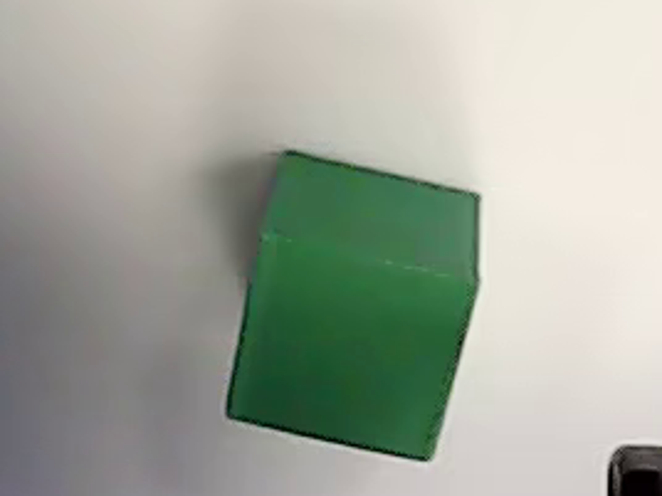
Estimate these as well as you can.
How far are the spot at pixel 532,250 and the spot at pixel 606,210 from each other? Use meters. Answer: That's roughly 0.009 m.
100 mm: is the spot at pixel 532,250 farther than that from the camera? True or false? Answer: True
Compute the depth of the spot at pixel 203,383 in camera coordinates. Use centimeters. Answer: About 16.3 cm from the camera.
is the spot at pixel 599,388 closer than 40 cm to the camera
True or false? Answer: True
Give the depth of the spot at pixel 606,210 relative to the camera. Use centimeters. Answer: Roughly 14.9 cm.
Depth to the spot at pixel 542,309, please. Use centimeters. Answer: It's about 15.4 cm away.
